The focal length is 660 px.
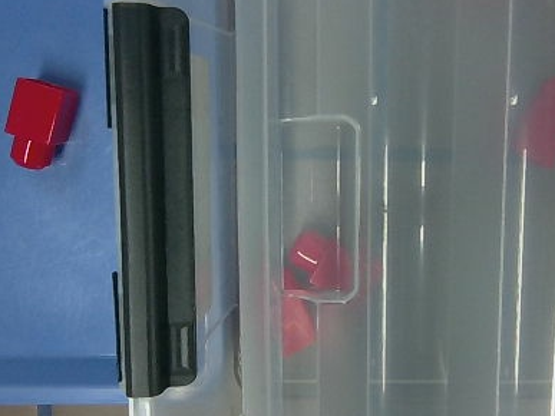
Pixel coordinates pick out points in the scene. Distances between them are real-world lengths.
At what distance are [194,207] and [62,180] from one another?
20.0 cm

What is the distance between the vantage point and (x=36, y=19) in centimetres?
45.6

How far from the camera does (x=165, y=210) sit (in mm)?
304

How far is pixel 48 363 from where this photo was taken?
48.8 cm

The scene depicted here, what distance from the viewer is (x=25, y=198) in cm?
47.5

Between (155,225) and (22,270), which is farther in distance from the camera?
(22,270)

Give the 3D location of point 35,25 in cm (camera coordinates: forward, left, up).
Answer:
(45.7, 16.2, 12.3)

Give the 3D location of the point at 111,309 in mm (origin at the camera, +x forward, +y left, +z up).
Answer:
(481, 117, -72)

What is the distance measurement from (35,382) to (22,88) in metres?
0.203

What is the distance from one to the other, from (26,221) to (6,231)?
16 millimetres

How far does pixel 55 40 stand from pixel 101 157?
0.083m

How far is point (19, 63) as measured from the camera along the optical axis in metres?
0.462

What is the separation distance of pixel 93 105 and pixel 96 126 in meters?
0.015

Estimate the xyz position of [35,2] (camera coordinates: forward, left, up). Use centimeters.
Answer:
(45.5, 16.1, 13.7)

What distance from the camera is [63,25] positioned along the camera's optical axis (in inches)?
17.93

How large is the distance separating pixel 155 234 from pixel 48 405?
0.263 m

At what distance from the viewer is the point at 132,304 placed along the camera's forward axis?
0.993 feet

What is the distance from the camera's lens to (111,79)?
0.976ft

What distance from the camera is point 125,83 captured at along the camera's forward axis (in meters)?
0.290

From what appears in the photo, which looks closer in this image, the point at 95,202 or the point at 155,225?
the point at 155,225
